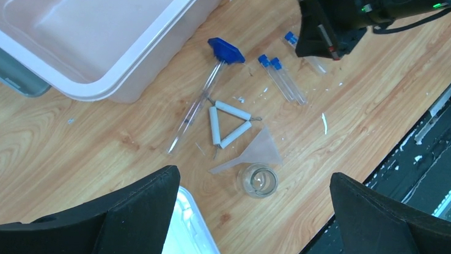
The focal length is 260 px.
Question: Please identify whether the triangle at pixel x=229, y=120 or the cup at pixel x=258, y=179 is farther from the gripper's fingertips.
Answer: The triangle.

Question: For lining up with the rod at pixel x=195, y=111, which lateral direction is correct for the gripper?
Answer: Left.

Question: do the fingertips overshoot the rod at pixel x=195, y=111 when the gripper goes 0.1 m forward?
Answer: No.

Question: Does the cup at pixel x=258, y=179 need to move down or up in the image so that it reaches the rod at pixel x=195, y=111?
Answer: Up.

